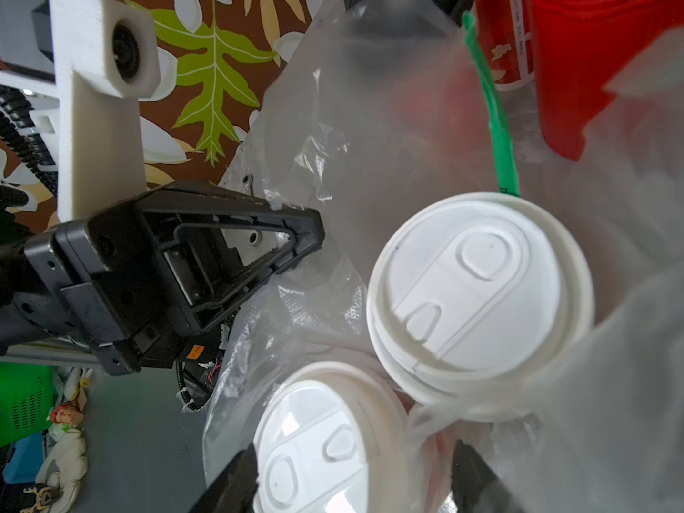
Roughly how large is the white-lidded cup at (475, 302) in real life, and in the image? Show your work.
Actual size ≈ 8.5 cm
Edges: (407, 393), (545, 211)
Size in pixels = sqrt((545 - 407)^2 + (393 - 211)^2) = 228 px
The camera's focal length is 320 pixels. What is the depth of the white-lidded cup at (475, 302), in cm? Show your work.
Distance from the camera = focal length * actual size / size in pixels = 320 * 8.5 / 228 = 11.9 cm
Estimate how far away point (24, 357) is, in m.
0.571
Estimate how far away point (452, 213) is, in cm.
13.6
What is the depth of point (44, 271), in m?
0.125
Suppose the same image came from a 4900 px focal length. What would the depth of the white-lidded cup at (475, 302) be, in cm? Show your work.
Distance from the camera = focal length * actual size / size in pixels = 4900 * 8.5 / 228 = 182.7 cm
